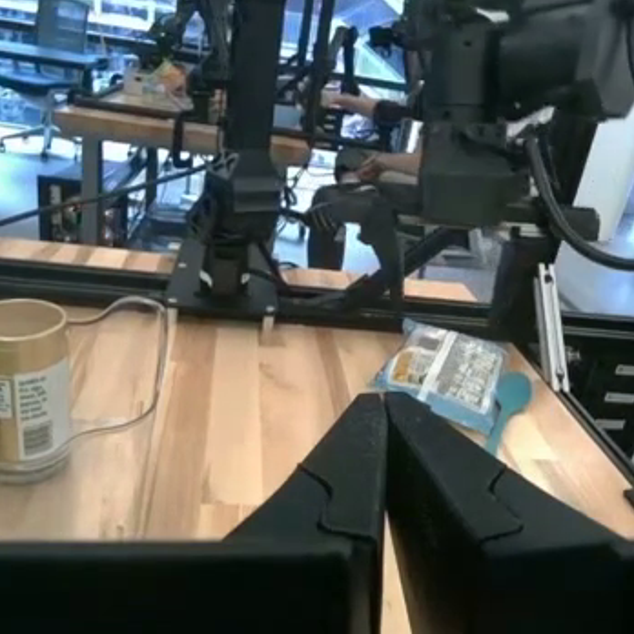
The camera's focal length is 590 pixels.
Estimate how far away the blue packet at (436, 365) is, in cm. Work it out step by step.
Actual size ~ 9.8 cm
Opposite edges: (401, 350), (494, 391)
Apparent size = sqrt((494 - 401)**2 + (391 - 350)**2) = 102 px
Distance = focal length * actual size / apparent size = 590 * 9.8 / 102 = 56.7 cm
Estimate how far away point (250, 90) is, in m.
0.579
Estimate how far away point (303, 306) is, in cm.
69.4
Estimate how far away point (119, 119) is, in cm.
177.8
